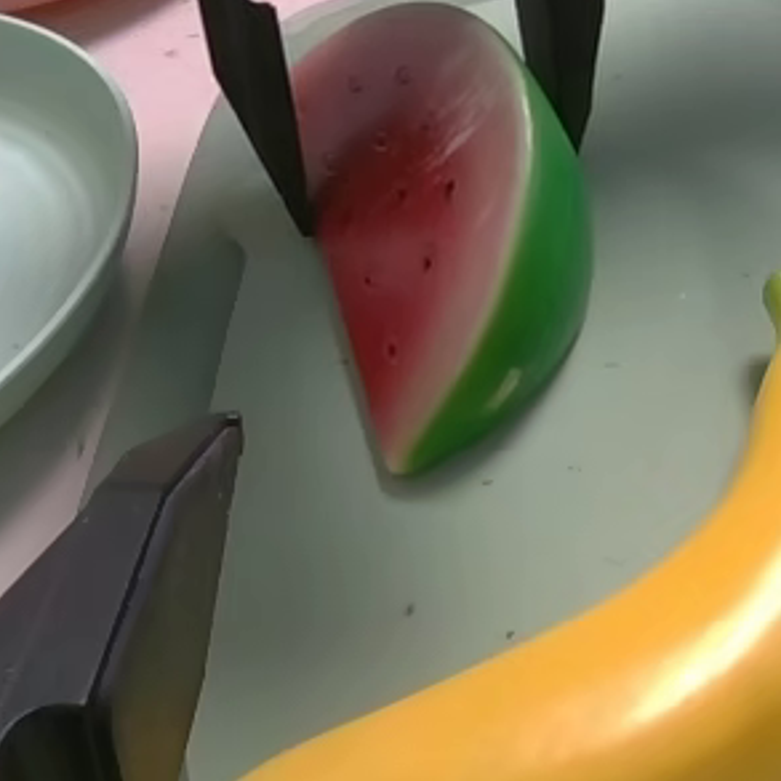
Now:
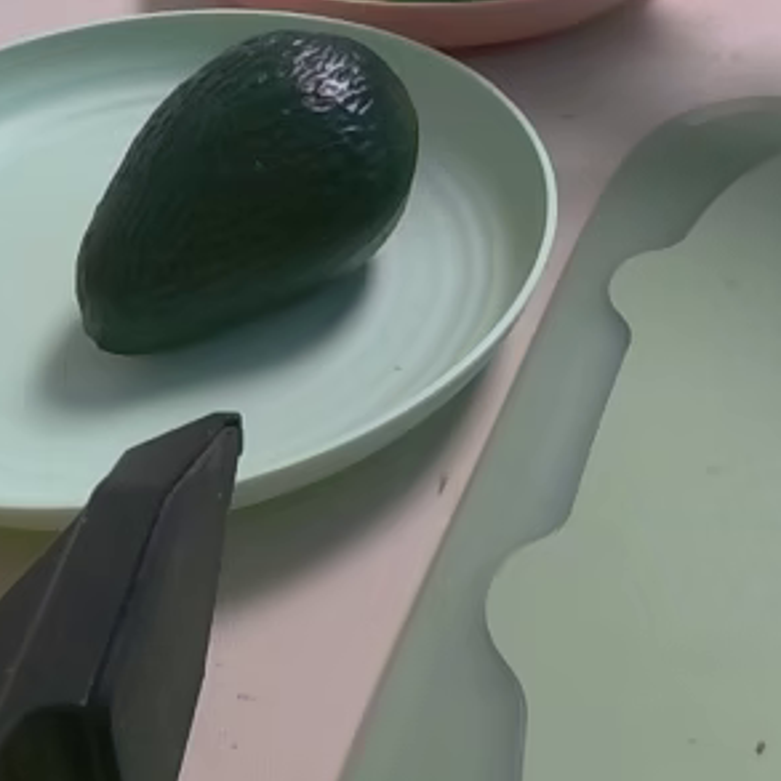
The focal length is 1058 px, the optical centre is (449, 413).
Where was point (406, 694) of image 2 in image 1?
hidden
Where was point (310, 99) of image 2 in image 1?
out of view
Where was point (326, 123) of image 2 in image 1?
out of view
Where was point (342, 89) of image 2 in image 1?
out of view
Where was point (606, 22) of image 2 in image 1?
out of view
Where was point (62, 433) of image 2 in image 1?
out of view
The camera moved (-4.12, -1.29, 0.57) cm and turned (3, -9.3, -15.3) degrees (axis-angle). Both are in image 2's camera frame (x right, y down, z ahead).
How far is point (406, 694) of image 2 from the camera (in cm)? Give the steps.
In image 1: hidden, so can't triangulate
Estimated depth ≈ 19.5 cm
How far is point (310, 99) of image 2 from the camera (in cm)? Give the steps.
In image 1: out of view, so can't triangulate
Estimated depth ≈ 22.8 cm
